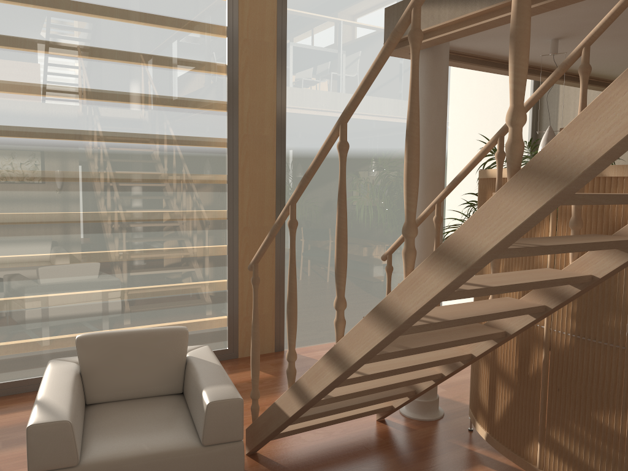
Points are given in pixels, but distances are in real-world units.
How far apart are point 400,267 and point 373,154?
123 cm

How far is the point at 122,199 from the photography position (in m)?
4.21

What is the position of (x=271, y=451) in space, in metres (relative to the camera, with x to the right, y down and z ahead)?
(-0.24, 1.25, 3.15)

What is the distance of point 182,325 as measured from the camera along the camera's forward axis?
179 inches

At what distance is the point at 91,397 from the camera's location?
280cm

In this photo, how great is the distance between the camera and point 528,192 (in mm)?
1411

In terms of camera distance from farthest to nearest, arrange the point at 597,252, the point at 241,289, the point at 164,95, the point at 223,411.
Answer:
1. the point at 241,289
2. the point at 164,95
3. the point at 223,411
4. the point at 597,252

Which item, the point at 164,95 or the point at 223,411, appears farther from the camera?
the point at 164,95

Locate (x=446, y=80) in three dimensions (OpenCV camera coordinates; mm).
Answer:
(847, -991, 3468)

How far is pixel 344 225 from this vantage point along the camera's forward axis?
2.21 meters

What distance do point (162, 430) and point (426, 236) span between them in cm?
197

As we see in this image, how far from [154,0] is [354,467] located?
362cm

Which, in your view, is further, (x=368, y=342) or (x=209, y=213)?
(x=209, y=213)

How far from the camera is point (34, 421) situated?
2.19 metres

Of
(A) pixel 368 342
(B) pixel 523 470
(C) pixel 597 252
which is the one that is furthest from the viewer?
(B) pixel 523 470

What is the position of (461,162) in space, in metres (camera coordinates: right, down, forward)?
(1.64, -0.81, 6.04)

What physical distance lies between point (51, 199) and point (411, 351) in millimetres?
2933

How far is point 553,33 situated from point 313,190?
2.44 m

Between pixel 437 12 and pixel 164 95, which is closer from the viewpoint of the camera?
pixel 437 12

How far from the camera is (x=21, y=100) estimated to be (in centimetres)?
381

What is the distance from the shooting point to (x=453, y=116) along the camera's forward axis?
19.4 feet

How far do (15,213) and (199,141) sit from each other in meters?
1.47

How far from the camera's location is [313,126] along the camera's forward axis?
16.5 feet
